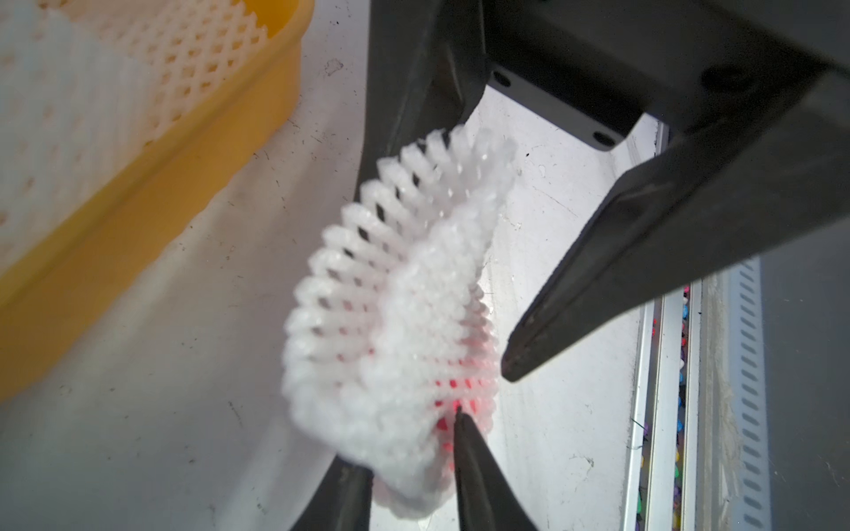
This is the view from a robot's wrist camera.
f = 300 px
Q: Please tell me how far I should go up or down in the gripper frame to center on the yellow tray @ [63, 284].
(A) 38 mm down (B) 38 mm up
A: B
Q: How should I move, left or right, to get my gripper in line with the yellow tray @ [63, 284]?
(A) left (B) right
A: A
